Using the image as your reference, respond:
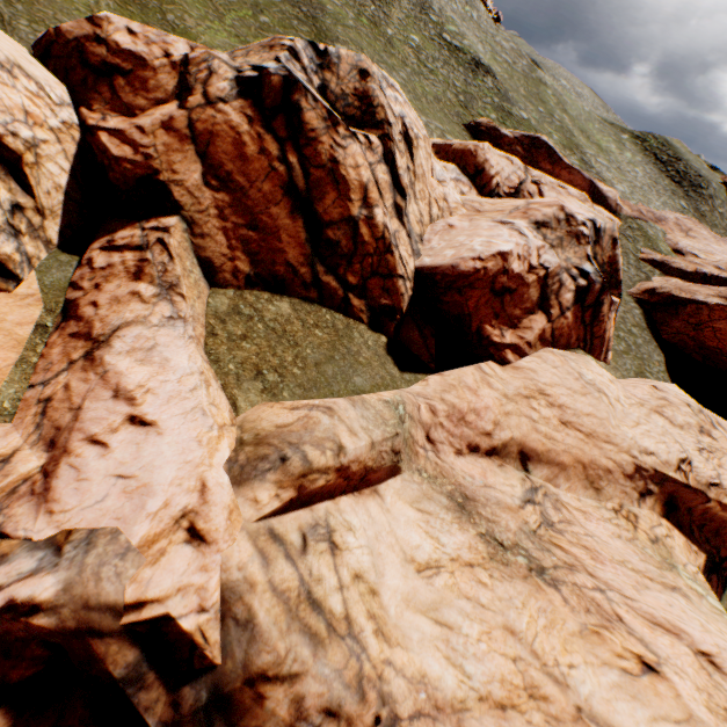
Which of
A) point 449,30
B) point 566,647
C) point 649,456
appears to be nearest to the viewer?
point 566,647

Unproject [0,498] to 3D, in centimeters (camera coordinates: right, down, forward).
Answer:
(-818, 303, 838)

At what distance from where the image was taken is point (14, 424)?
32.8 ft

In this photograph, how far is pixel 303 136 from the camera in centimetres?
1516

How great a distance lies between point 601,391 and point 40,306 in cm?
2245

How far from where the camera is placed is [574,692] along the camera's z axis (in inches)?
323

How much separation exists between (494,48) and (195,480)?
65.5 metres

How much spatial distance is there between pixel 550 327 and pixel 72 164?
21328mm

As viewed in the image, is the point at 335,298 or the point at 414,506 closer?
the point at 414,506

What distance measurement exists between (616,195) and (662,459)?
3266 centimetres

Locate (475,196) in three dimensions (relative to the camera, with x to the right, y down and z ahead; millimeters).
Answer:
(8084, -11991, 26714)

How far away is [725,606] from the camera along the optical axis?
16105 mm

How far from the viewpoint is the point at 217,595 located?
26.0 feet

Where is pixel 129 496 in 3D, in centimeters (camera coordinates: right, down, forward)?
(-534, 304, 847)

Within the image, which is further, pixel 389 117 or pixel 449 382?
pixel 389 117

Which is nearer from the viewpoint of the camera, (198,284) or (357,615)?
(357,615)

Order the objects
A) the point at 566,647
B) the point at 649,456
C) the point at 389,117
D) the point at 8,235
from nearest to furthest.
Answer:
the point at 566,647, the point at 8,235, the point at 649,456, the point at 389,117

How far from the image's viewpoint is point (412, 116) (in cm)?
1994

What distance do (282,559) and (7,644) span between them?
521cm

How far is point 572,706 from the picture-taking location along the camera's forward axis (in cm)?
797

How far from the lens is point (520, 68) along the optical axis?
168 feet

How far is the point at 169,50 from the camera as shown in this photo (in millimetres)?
14839

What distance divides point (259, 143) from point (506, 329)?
13628 millimetres
